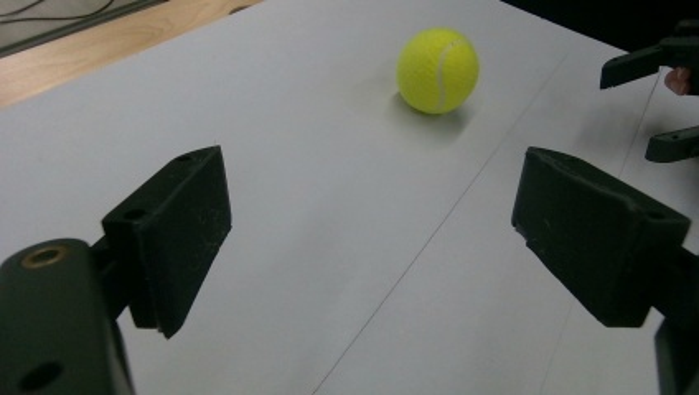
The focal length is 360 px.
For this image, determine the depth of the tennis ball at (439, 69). 26.6 cm or so.
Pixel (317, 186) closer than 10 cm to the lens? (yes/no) no
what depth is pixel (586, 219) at 7.6 cm or so.
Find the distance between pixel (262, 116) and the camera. Roughly 28.6 cm from the viewpoint.
